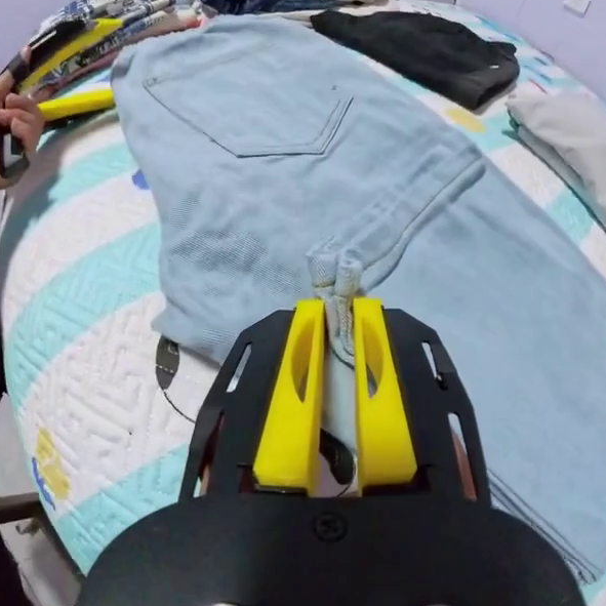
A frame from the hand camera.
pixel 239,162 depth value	20.6 centimeters.
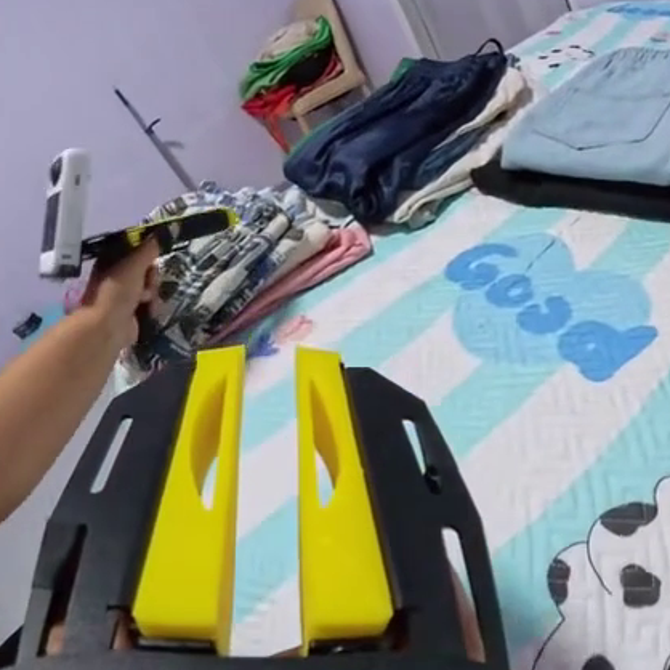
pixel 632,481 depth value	25.0 centimeters.
